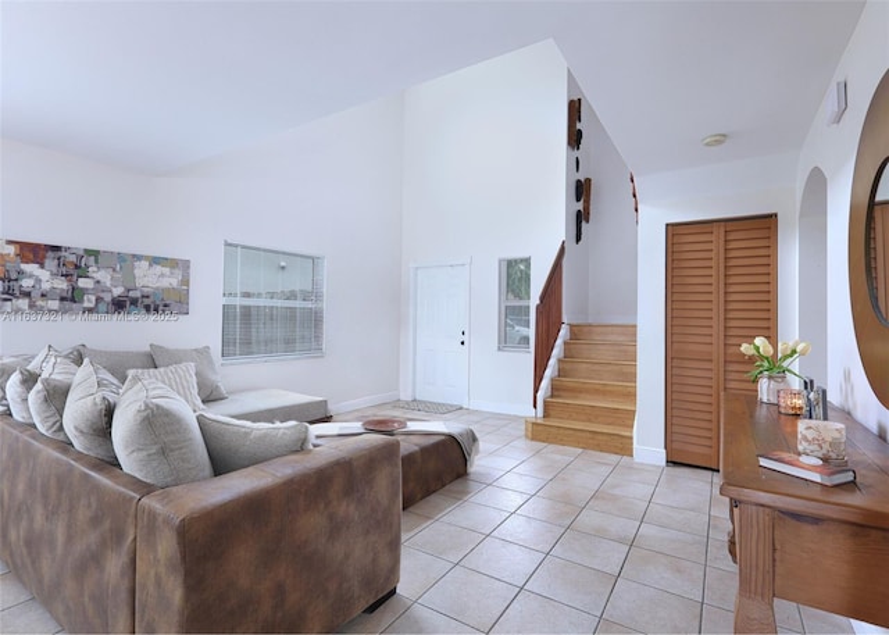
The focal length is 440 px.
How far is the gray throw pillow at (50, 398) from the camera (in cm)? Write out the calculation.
Endpoints: (59, 355), (48, 436)
Actual size: about 31.9 cm
Size in pixels = sqrt((59 - 48)^2 + (436 - 355)^2) = 82 px
Depth = focal length * actual size / size in pixels = 440 * 31.9 / 82 = 171.2 cm
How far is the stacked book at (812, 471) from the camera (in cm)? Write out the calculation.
Endpoints: (757, 457), (855, 480)
Actual size: about 25.3 cm
Size in pixels = sqrt((855 - 757)^2 + (480 - 457)^2) = 101 px
Depth = focal length * actual size / size in pixels = 440 * 25.3 / 101 = 110.2 cm
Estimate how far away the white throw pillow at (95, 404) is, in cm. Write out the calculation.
Endpoints: (93, 361), (88, 455)
Actual size: about 32.4 cm
Size in pixels = sqrt((93 - 88)^2 + (455 - 361)^2) = 94 px
Depth = focal length * actual size / size in pixels = 440 * 32.4 / 94 = 151.7 cm
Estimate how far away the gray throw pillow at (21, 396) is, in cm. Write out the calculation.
Endpoints: (24, 367), (19, 421)
Actual size: about 23.9 cm
Size in pixels = sqrt((24 - 19)^2 + (421 - 367)^2) = 54 px
Depth = focal length * actual size / size in pixels = 440 * 23.9 / 54 = 194.7 cm
